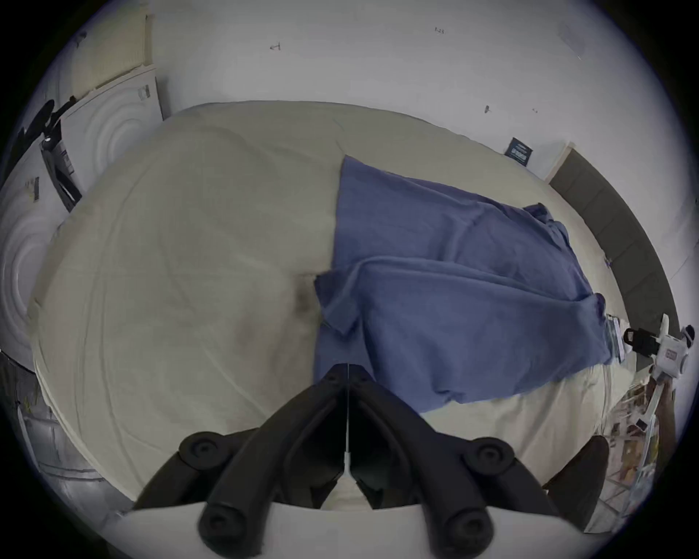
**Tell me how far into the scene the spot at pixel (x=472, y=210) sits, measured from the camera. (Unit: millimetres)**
279 mm

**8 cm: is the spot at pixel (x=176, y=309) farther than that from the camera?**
yes

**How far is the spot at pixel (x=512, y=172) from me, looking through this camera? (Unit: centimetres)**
56.3 cm

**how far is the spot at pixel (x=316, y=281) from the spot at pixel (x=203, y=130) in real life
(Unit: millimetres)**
577 mm

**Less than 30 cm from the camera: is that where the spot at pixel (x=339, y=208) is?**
yes

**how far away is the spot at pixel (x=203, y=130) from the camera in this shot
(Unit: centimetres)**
36.5 cm

